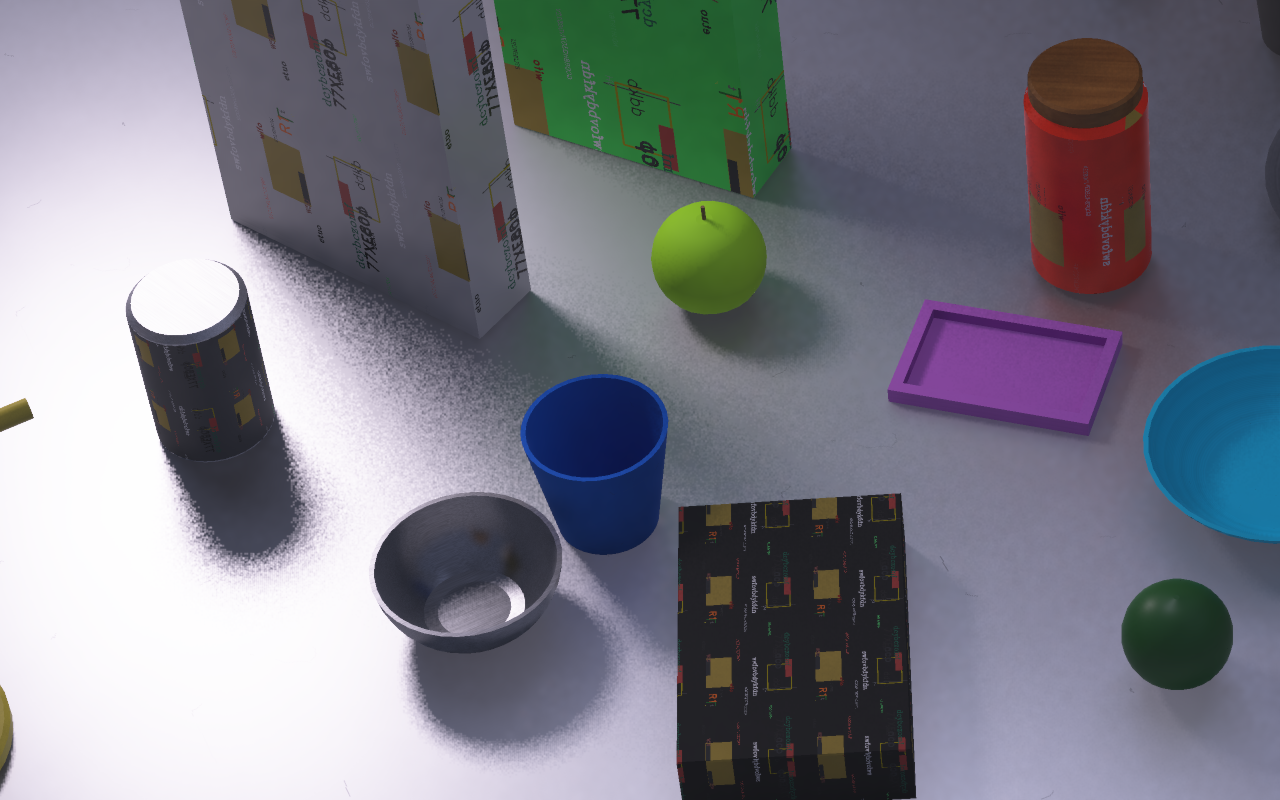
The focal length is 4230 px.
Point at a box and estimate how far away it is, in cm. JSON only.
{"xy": [794, 651], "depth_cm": 238.5}
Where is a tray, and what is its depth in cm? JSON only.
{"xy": [1006, 367], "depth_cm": 258.0}
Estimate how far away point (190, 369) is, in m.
2.535
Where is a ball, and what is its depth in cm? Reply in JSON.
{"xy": [1177, 634], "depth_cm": 234.8}
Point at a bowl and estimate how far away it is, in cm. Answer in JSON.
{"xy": [466, 571], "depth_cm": 250.5}
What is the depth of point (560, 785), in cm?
238.9
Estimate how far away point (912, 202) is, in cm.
269.6
